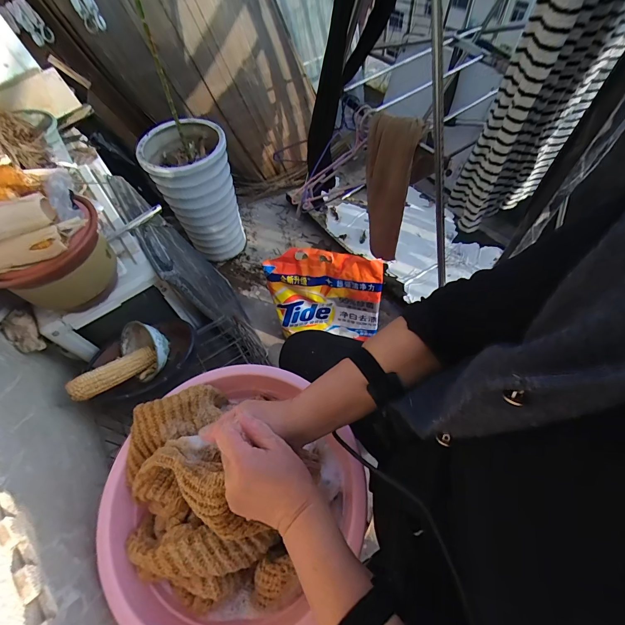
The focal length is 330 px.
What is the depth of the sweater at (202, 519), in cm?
43.6
